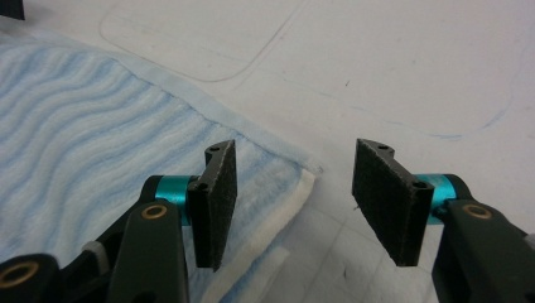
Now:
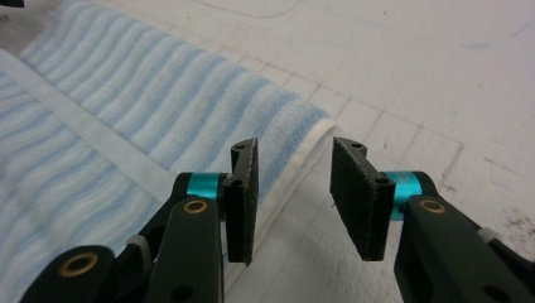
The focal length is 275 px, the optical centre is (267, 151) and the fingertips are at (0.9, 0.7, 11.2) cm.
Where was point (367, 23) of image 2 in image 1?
[328, 97]
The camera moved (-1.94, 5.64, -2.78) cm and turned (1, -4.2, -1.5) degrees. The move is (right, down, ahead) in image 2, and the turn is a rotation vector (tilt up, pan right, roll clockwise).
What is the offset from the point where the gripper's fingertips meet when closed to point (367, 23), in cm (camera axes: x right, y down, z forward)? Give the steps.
Same point in image 1: (328, 97)
Lens distortion: small
Without the rotation = (328, 97) rotated by (-1, 4.2, 1.5) degrees = (351, 103)
Parallax in y = 103 - 23 = 80 px
Pixels from centre = 103 - 151 = -48 px
Depth = (focal length · move down - pixels from centre · move ahead) / parallax = (275 · 5.64 - (-48) · (-2.78)) / 80 = (1551 - 133.44) / 80 = 1417.56 / 80 = 17.7 cm
Right of the camera = (x - centre x) · depth / focal length = (367 - 267) · 17.7 / 275 = 6.4 cm
Down from the camera = (y - centre y) · depth / focal length = (23 - 151) · 17.7 / 275 = -8.2 cm
Offset = (right, down, depth) - fingertips = (6.4, -8.2, 17.7) - (0.9, 0.7, 11.2) = (5.5, -8.9, 6.5) cm
Is that point where the fingertips would close? no
